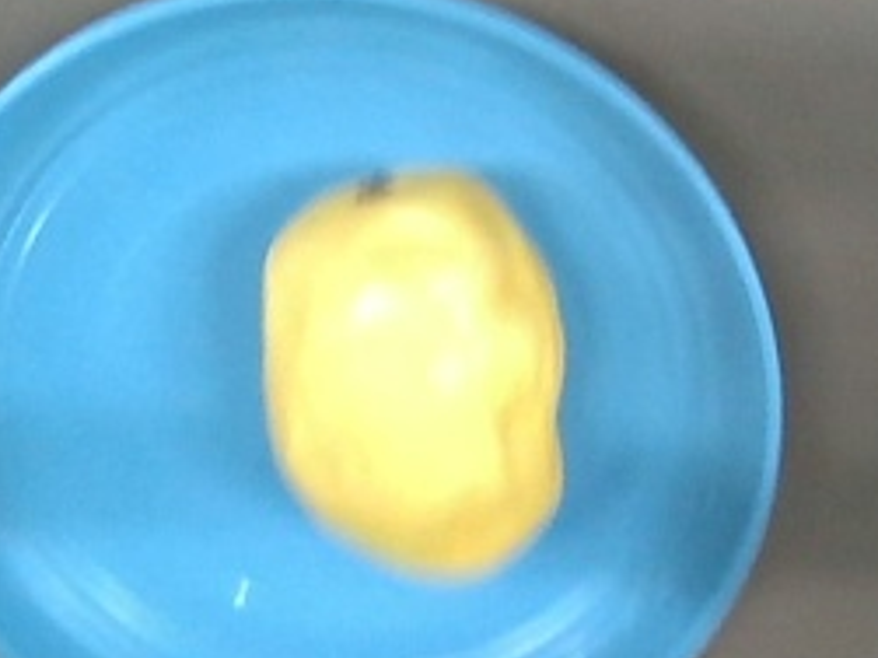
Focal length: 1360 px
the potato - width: 5.9 cm
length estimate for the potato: 8.5 cm
